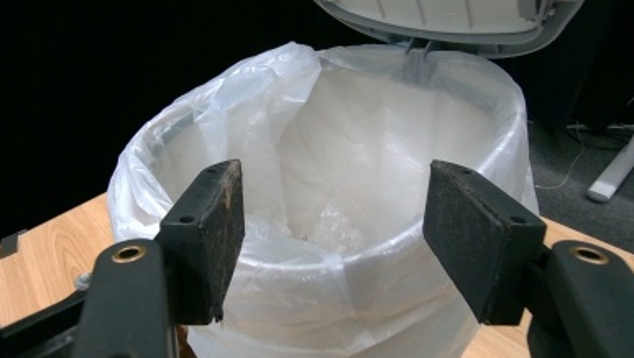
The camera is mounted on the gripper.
Operator: the depth at the pale translucent bag seen at (321, 166)?
Robot: Maybe 32.8 cm.
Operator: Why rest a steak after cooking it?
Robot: Resting helps the meat hold on to its juices when it is cut.
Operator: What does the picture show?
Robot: A robot gripper's two dark jaws are held in front of an open bin with a translucent liner, standing on a wooden surface.
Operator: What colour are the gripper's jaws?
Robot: The gripper's jaws are black.
